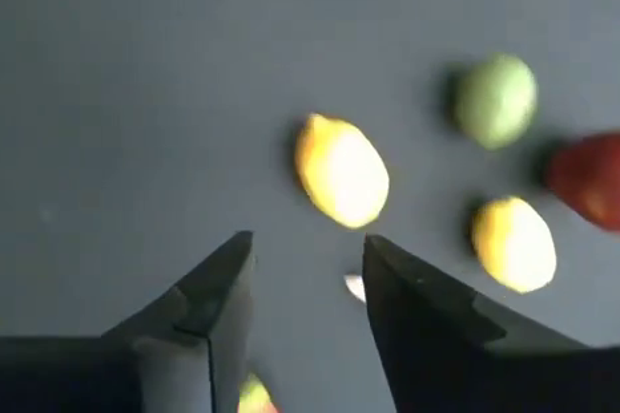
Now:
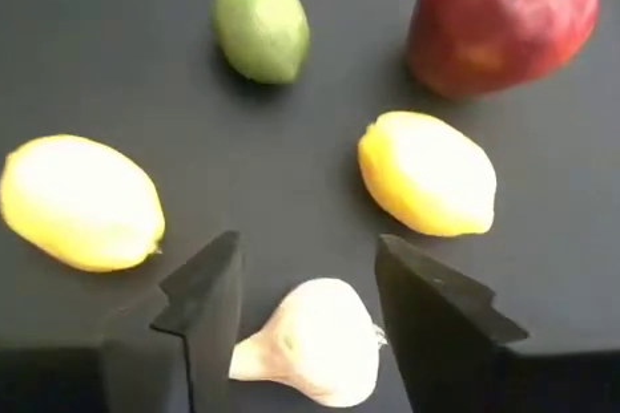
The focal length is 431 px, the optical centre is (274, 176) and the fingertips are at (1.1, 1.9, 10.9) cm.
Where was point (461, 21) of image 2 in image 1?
[604, 181]
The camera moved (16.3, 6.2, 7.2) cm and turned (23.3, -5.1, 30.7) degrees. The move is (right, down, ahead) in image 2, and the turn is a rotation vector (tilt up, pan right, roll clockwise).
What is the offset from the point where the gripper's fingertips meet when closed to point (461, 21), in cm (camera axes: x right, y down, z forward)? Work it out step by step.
Same point in image 1: (604, 181)
Lens distortion: small
Without the rotation = (604, 181) rotated by (-23.3, 5.1, -30.7) degrees = (668, 162)
Shift in x = 668 - 461 = 207 px
Pixels from centre = 668 - 274 = 394 px
Depth = (focal length × move right - pixels from centre × move ahead) / shift = (431 × 16.3 - 394 × 7.2) / 207 = (7025.3 - 2836.8) / 207 = 4188.5 / 207 = 20.2 cm
Right of the camera = (x - centre x) × depth / focal length = (461 - 274) × 20.2 / 431 = 8.8 cm
Down from the camera = (y - centre y) × depth / focal length = (21 - 176) × 20.2 / 431 = -7.3 cm
From the fingertips = (right, down, depth) - fingertips = (8.8, -7.3, 20.2) - (1.1, 1.9, 10.9) = (7.7, -9.2, 9.3) cm
Is that point where the fingertips would close? no
